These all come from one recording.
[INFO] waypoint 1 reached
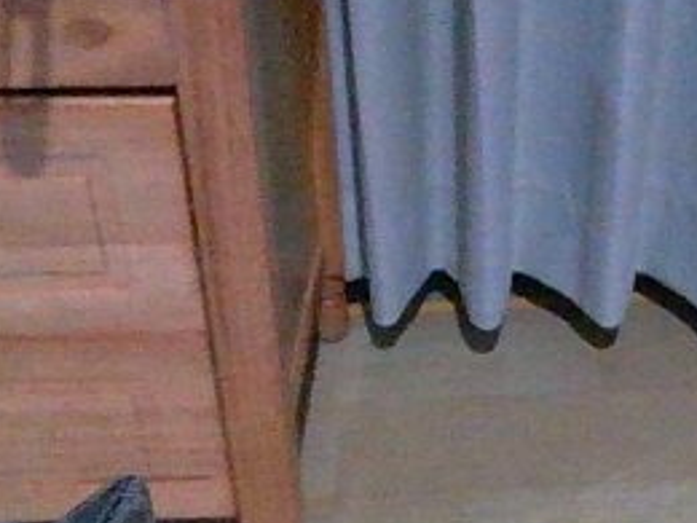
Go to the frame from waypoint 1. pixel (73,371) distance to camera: 67.3 cm
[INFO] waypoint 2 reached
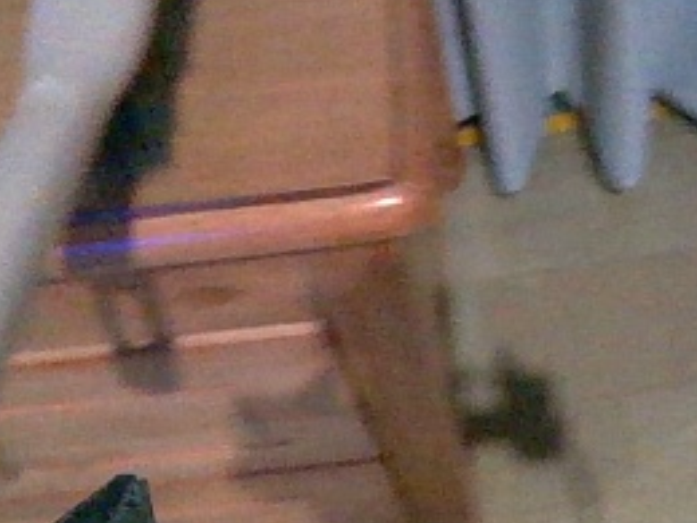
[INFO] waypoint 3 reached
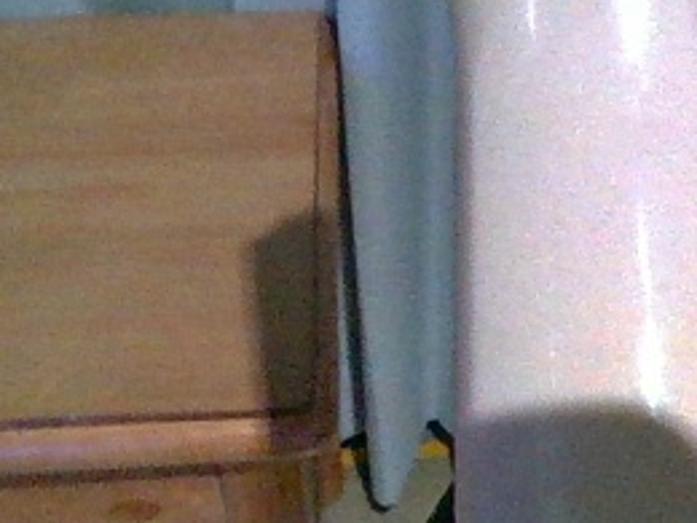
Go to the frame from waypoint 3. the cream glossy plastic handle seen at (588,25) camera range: 8.1 cm
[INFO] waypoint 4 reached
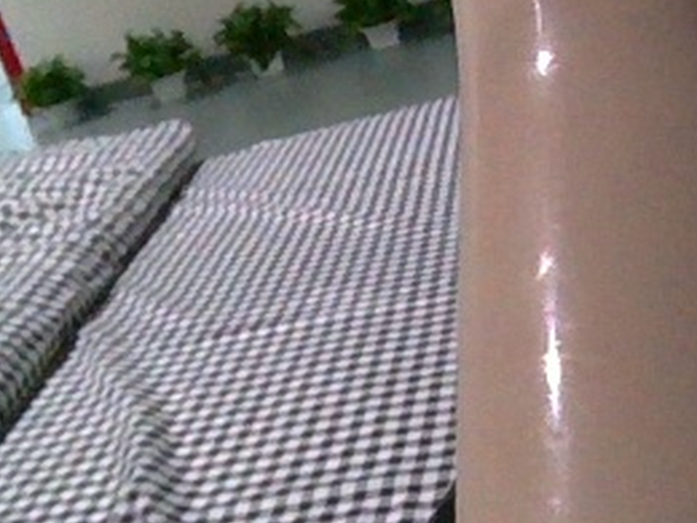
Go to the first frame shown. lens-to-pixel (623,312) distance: 102.2 cm
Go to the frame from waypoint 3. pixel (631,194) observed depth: 7.6 cm
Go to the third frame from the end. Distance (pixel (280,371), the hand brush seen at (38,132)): 14.8 cm
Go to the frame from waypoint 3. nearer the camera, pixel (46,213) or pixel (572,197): Pixel (572,197)
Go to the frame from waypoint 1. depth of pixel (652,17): 85.9 cm
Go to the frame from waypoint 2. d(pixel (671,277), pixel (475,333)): 15.6 cm
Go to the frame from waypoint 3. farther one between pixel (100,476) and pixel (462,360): Pixel (100,476)
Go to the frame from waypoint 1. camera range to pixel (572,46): 92.8 cm
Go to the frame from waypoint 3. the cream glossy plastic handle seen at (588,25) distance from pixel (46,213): 54.4 cm
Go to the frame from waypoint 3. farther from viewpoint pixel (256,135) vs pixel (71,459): Pixel (256,135)
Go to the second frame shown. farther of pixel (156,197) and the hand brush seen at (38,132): Pixel (156,197)
